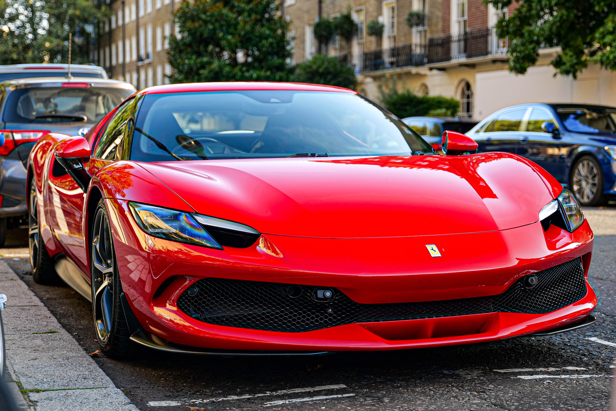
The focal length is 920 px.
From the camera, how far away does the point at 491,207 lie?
4.00 metres

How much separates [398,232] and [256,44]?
114ft

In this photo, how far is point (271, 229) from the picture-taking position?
12.1 feet

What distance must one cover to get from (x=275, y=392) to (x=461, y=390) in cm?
74

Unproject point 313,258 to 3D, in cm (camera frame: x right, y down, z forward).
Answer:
(2, 21, 358)

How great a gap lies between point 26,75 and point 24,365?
32.1 feet

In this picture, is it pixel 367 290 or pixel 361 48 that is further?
pixel 361 48

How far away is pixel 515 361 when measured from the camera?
4.11m

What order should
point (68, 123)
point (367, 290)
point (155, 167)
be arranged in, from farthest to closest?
point (68, 123), point (155, 167), point (367, 290)

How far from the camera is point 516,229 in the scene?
391 centimetres

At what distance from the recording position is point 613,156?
13743 millimetres

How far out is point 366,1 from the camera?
132ft

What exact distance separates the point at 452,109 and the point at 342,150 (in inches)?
1132

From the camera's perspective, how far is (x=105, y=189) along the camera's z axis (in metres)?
4.27

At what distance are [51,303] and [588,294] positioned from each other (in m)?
3.30

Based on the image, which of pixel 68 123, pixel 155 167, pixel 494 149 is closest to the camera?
pixel 155 167

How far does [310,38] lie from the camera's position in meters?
45.7

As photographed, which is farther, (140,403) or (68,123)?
(68,123)

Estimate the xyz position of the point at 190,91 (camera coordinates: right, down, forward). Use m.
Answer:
(-0.68, -0.65, 5.29)

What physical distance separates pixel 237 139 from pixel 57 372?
168 centimetres

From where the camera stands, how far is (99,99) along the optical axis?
30.1 feet

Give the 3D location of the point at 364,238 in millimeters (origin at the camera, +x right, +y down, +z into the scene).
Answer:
(225, 131, 3669)
